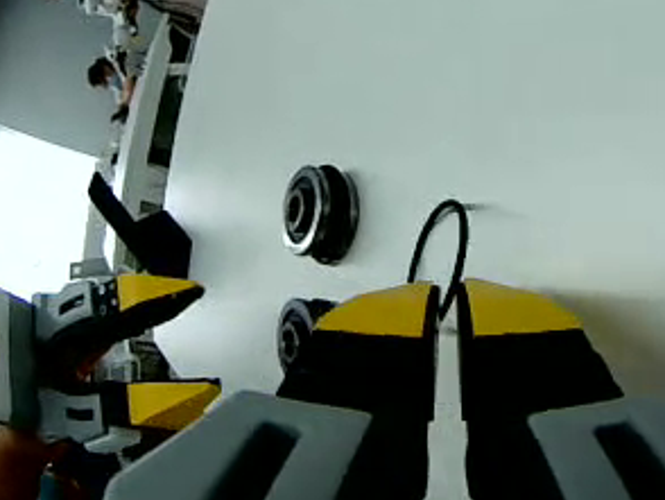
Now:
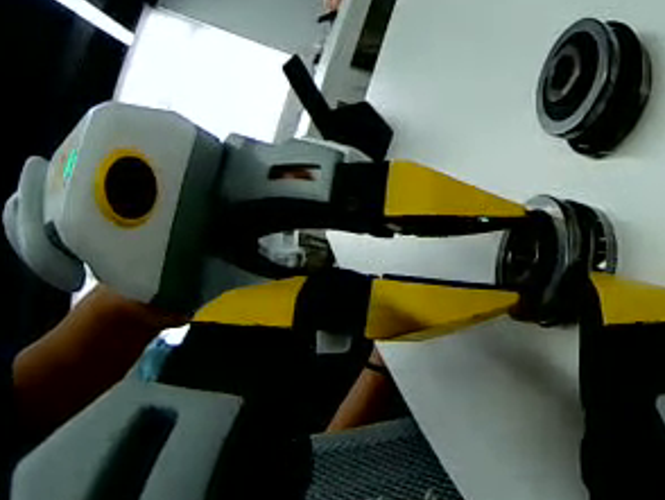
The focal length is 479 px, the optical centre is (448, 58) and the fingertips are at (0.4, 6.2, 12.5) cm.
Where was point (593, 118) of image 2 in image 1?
[318, 242]
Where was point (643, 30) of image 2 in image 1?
[350, 169]
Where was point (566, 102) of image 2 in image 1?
[299, 230]
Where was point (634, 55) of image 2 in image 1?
[342, 191]
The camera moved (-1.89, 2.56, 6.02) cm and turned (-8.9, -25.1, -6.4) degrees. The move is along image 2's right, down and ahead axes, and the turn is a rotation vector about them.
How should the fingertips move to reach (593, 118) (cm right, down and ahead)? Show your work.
Match in image 1: (318, 242)
Lens distortion: too large to triangulate
Depth by eye ~ 13.8 cm
Right of the camera ~ 4.4 cm
Down from the camera ~ 1.8 cm
Offset = (right, down, depth) - fingertips = (4.4, 1.8, 13.8) - (0.4, 6.2, 12.5) = (4.0, -4.4, 1.3) cm
Between the fingers? no
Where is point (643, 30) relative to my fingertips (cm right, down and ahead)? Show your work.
Match in image 1: (350, 169)
Lens distortion: too large to triangulate
Depth by eye ~ 15.4 cm
Right of the camera ~ 6.7 cm
Down from the camera ~ -1.0 cm
Offset = (right, down, depth) - fingertips = (6.7, -1.0, 15.4) - (0.4, 6.2, 12.5) = (6.3, -7.2, 2.9) cm
Between the fingers? no
